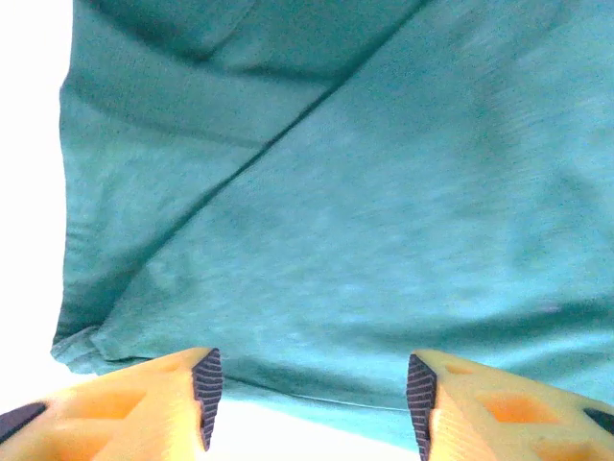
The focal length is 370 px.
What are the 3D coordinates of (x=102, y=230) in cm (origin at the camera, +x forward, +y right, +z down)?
(14.7, -8.1, 0.0)

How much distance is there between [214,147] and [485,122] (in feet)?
0.34

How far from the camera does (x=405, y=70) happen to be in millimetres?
134

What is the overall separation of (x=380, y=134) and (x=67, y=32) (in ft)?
0.37

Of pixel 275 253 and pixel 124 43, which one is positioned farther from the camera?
pixel 275 253

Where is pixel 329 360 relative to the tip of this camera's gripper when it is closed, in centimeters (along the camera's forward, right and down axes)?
(9.1, 1.0, 3.0)

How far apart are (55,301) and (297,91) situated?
0.434 ft

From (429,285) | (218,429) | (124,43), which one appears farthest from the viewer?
(218,429)

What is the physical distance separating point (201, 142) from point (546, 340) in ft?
0.64

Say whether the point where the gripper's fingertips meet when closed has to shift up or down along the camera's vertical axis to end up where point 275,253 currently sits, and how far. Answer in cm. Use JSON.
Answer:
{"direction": "up", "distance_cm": 2.5}

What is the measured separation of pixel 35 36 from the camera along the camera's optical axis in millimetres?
119

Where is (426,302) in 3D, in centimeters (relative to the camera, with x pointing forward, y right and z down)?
(17.6, 5.6, 3.4)

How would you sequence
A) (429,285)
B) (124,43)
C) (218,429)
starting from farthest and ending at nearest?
(218,429), (429,285), (124,43)

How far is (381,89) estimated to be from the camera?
136 millimetres

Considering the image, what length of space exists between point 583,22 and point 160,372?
176 mm

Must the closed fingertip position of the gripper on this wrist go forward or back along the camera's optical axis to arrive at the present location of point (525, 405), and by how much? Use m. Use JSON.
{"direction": "back", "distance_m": 0.026}

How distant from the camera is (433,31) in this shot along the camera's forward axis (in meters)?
0.13

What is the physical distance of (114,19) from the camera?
119 millimetres

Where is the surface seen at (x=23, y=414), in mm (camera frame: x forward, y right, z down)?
(61, -47, 31)

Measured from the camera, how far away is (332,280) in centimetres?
16.6

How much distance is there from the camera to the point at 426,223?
159 mm

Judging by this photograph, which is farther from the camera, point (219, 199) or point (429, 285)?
point (429, 285)

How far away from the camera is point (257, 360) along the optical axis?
17.9 centimetres

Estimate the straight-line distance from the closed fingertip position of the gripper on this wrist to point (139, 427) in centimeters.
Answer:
4.5

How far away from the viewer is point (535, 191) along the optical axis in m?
0.16

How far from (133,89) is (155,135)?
0.02 m

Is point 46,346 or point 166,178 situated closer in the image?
point 166,178
